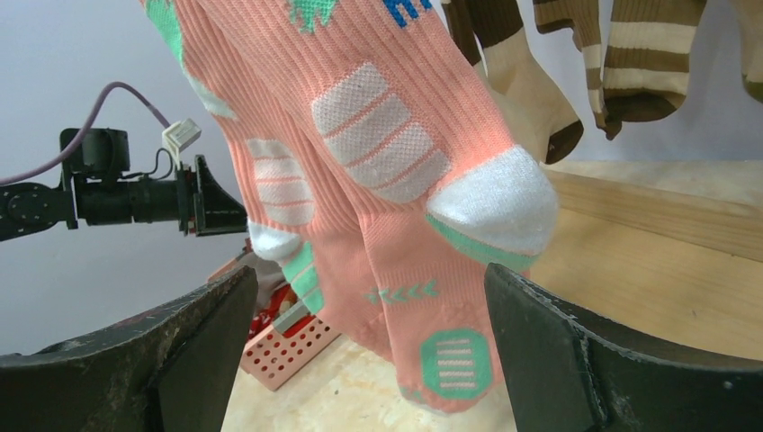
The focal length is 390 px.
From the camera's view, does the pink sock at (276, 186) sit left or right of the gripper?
left
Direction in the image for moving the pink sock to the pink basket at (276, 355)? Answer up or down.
down
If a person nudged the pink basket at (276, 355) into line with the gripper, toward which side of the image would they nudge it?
right
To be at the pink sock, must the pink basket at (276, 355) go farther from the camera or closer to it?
closer
